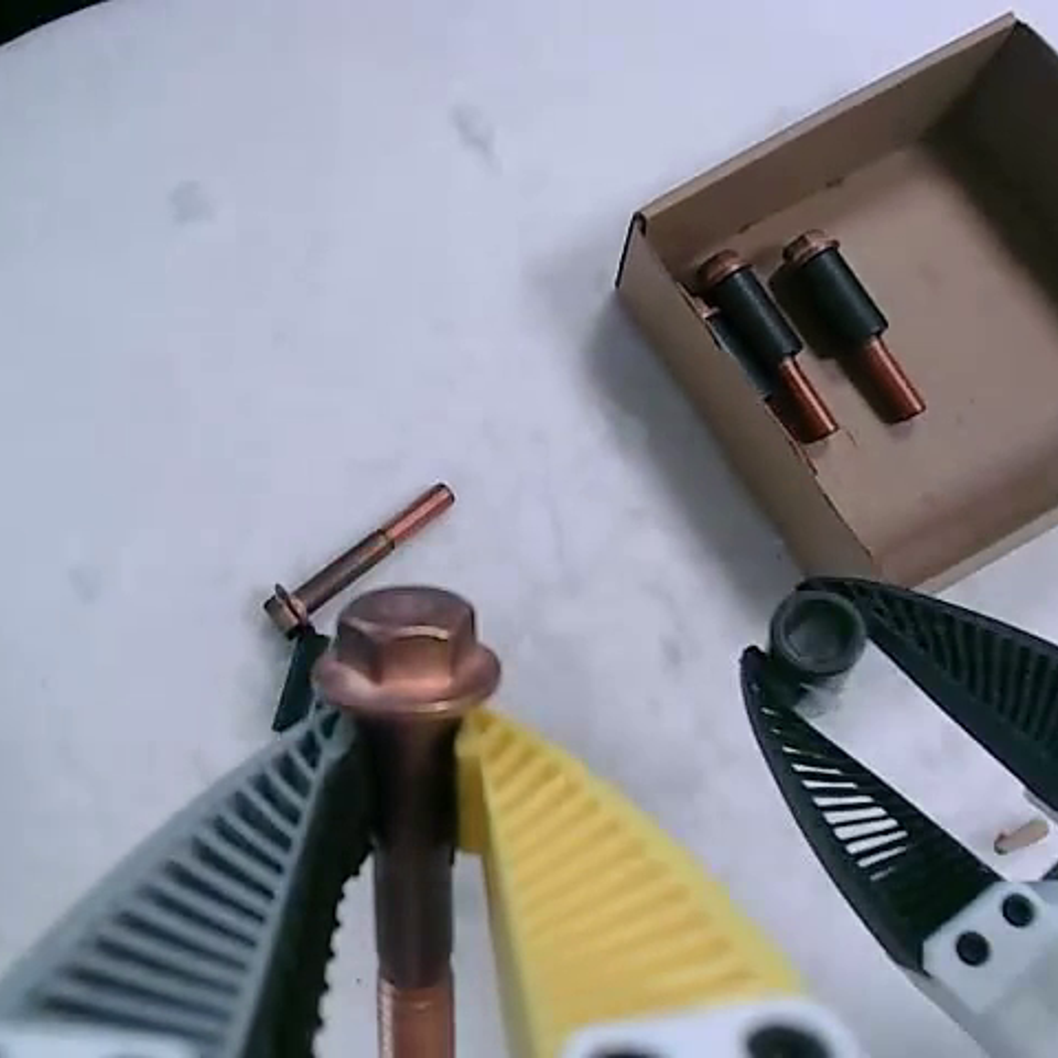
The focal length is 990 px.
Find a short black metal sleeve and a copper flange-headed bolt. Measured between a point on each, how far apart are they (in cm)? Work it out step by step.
Short black metal sleeve: pixel (827, 281), depth ≈ 34.7 cm
Copper flange-headed bolt: pixel (406, 666), depth ≈ 11.7 cm
Offset across the image ≈ 17.0 cm
Depth offset = 34.7 - 11.7 = 23.0 cm
Distance = sqrt(offset across the image^2 + depth offset^2) = sqrt(17.0^2 + 23.0^2) = 28.6 cm
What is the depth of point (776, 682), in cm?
20.4
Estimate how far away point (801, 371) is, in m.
0.344
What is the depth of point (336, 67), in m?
0.391
